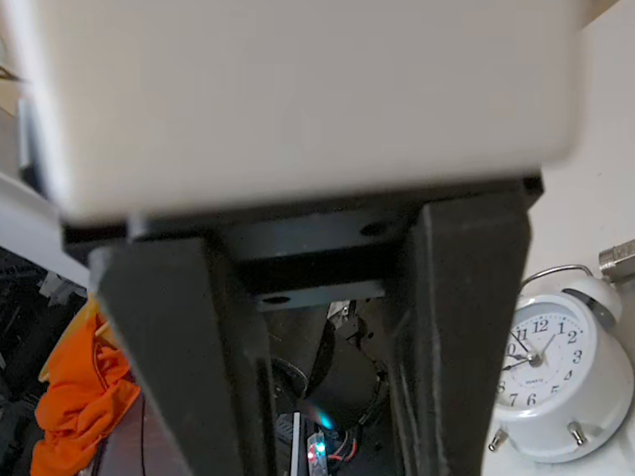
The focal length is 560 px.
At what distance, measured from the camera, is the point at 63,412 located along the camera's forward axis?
0.737 m

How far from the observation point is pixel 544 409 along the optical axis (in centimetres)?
27.3

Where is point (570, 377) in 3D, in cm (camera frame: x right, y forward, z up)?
(13.2, 27.3, -6.7)

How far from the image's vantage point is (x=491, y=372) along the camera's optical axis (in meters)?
0.098

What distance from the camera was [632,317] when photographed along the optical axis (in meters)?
0.308

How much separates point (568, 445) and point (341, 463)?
0.590 ft

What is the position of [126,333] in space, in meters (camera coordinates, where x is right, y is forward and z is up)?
(-0.033, 0.101, -0.016)

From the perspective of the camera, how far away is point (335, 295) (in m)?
0.126

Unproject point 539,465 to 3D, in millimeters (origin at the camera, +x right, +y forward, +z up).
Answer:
(128, 300, -122)

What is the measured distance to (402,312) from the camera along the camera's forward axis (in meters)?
0.115

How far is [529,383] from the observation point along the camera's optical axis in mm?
295

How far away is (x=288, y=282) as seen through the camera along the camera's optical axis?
0.122 meters

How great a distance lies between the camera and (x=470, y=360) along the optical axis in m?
0.098

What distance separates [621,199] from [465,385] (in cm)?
31.6
